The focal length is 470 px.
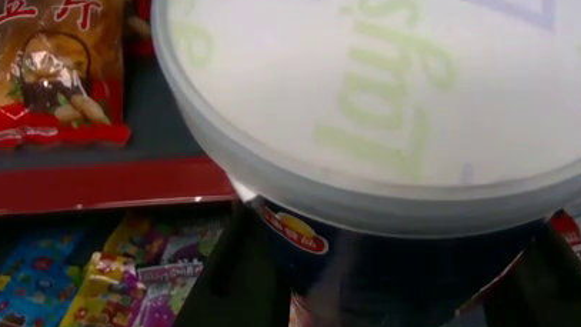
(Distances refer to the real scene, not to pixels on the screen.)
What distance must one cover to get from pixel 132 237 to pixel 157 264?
0.321 feet

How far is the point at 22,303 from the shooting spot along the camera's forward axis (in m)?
0.812

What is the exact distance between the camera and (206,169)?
40.7 cm

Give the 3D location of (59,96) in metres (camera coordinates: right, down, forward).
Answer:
(-0.200, -0.058, 0.434)

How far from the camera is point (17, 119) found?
17.50 inches

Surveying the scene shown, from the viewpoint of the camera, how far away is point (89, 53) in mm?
443

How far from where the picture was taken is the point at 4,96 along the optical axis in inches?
17.66

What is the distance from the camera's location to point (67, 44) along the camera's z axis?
1.441 feet

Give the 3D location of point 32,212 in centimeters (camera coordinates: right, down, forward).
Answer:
(-23.1, 4.5, 44.7)

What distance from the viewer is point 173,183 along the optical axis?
1.362ft

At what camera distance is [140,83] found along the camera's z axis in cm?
50.2

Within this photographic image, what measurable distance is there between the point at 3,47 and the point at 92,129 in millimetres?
114

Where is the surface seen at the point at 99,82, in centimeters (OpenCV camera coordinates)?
(-17.0, -7.3, 44.3)

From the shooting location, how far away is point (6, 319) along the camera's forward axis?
0.799 metres

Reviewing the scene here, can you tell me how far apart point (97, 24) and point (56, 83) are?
67 millimetres

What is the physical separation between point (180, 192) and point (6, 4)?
0.796 ft
